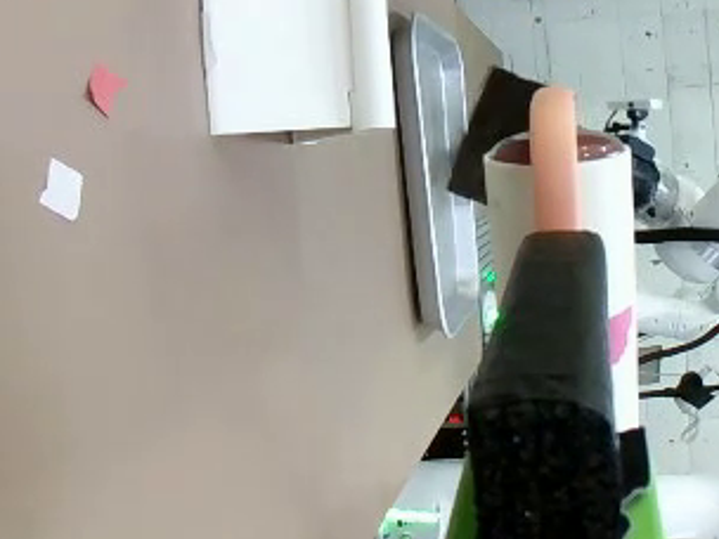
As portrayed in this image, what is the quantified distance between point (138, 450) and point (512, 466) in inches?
11.93

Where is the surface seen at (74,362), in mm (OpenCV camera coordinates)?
(-116, 38, 337)

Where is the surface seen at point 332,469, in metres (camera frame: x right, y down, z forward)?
(-0.022, 0.147, 0.626)

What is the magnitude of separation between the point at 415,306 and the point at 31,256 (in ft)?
2.020

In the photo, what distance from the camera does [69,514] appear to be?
0.323m

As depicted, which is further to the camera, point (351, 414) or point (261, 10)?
point (351, 414)

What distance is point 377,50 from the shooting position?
48.7 centimetres

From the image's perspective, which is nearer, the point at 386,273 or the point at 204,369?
the point at 204,369

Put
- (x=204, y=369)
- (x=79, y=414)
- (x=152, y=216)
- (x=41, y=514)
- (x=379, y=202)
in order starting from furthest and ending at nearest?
(x=379, y=202), (x=204, y=369), (x=152, y=216), (x=79, y=414), (x=41, y=514)

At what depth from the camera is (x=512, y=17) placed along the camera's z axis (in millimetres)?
3914

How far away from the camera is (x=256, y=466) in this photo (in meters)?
0.497

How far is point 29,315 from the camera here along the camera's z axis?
12.27 inches

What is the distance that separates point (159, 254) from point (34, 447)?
0.131m

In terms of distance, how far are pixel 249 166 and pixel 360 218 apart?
0.754ft

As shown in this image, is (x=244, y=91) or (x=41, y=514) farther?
(x=244, y=91)

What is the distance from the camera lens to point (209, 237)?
462 millimetres

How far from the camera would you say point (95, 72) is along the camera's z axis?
14.18 inches

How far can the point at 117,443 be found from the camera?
0.361m

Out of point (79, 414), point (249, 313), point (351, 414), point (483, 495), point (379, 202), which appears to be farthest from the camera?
point (379, 202)

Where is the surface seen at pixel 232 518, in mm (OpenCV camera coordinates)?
(-72, 137, 462)

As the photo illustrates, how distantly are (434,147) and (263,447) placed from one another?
1.972ft

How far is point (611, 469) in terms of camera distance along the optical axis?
10.3 centimetres

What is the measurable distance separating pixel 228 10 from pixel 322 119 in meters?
0.083
